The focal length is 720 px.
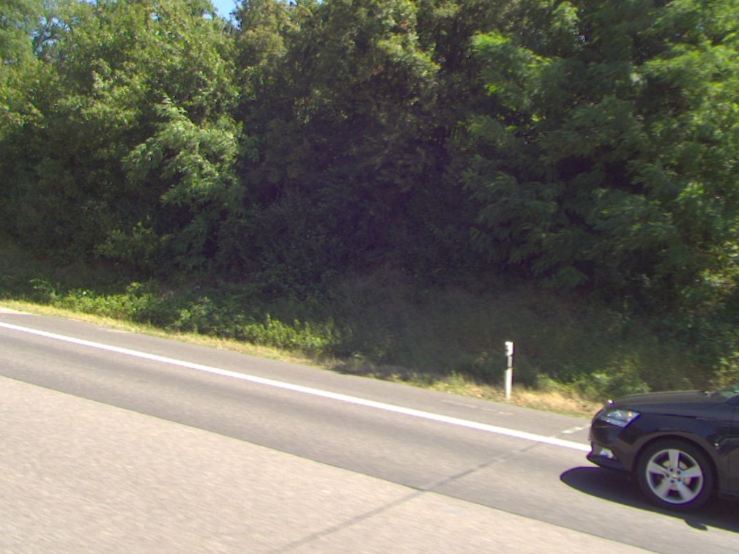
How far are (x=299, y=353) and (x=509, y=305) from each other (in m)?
5.28

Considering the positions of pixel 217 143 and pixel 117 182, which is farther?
pixel 117 182

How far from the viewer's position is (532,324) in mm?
16951

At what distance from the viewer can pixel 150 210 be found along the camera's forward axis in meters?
23.6

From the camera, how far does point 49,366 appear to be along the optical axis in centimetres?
1020

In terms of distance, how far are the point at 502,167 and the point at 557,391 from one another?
6596 millimetres

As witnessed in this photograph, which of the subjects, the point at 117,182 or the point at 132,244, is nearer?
the point at 132,244

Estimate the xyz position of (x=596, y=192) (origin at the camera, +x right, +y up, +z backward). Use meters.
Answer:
(5.11, 1.84, -16.57)

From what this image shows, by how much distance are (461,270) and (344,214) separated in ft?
12.1

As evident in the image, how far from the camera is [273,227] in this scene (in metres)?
21.8

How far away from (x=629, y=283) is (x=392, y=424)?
9.87 m

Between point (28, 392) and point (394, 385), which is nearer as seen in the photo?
point (28, 392)

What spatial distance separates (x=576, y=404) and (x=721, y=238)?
15.7ft

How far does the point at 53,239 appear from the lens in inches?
1011

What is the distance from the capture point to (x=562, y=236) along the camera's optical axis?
1691 centimetres

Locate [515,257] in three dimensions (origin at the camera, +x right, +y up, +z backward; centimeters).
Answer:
(357, 46, -1791)

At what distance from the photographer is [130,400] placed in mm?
8260

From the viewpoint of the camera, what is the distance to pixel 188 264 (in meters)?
22.6

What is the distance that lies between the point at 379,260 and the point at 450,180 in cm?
305

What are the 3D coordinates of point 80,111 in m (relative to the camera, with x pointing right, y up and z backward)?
(-9.44, 5.18, -23.28)

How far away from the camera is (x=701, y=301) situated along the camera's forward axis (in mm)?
16366

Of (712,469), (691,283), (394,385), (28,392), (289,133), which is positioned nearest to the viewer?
(712,469)

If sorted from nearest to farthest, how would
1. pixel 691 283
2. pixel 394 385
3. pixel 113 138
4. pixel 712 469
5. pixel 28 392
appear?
1. pixel 712 469
2. pixel 28 392
3. pixel 394 385
4. pixel 691 283
5. pixel 113 138
